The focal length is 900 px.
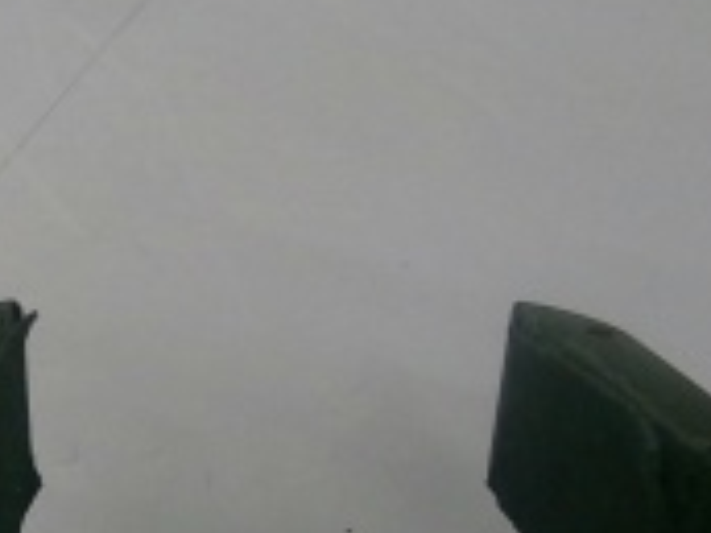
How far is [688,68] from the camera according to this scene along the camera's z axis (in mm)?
203

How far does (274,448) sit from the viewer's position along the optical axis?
0.141 metres

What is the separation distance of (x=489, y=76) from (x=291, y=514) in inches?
4.30

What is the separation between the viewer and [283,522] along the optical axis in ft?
0.437

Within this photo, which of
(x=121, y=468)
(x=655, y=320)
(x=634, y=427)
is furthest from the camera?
(x=655, y=320)

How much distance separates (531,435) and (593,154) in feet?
0.339

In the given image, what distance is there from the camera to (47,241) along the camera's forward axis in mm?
171

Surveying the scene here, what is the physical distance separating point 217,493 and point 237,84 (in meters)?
0.100

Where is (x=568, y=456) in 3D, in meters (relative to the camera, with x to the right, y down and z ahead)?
(0.019, 0.018, 0.088)

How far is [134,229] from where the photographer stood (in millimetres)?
173

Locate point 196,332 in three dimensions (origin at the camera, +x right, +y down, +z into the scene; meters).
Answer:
(-0.028, 0.012, 0.156)

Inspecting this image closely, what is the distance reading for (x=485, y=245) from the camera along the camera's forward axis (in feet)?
0.559

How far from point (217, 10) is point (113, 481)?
0.128 m

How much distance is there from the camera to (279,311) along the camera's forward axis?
15.9 cm

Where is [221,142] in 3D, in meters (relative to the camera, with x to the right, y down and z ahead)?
(-0.029, -0.026, 0.189)

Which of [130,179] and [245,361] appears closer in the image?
[245,361]

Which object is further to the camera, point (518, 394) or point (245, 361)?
point (245, 361)

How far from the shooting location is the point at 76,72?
0.207 meters

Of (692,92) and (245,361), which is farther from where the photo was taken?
(692,92)

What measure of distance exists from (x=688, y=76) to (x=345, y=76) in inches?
2.72

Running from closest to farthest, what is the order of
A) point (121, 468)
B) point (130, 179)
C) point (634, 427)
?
point (634, 427)
point (121, 468)
point (130, 179)

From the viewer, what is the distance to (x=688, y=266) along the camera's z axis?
0.548ft
